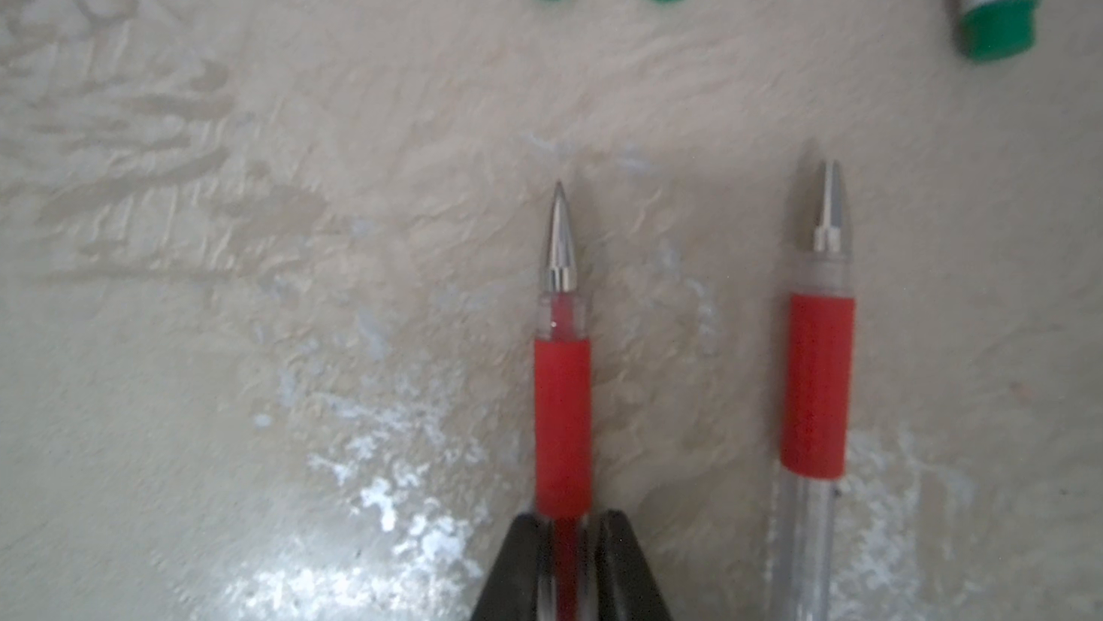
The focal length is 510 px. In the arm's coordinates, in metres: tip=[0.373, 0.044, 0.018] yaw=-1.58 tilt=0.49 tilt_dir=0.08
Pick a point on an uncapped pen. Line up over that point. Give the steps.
Uncapped pen: at (564, 425)
Where the gripper would land: (572, 552)
Gap right in the image: about -0.001 m
Gap up in the image: about 0.024 m
Image right, in the arm's axes = (cos(yaw), sin(yaw)) = (cos(-1.58), sin(-1.58)) = (-0.009, -1.000)
Image up, in the arm's axes = (-sin(yaw), cos(yaw)) = (1.000, -0.009)
Move = gap right * image right + gap up * image up = -0.001 * (-0.009, -1.000) + 0.024 * (1.000, -0.009) = (0.024, 0.001) m
New position = tip + move = (0.373, 0.044) + (0.024, 0.001) = (0.397, 0.045) m
Length of the move = sqrt(0.024^2 + 0.001^2) = 0.024 m
Lined up already (within 0.02 m)? 0.024 >= 0.02, so no
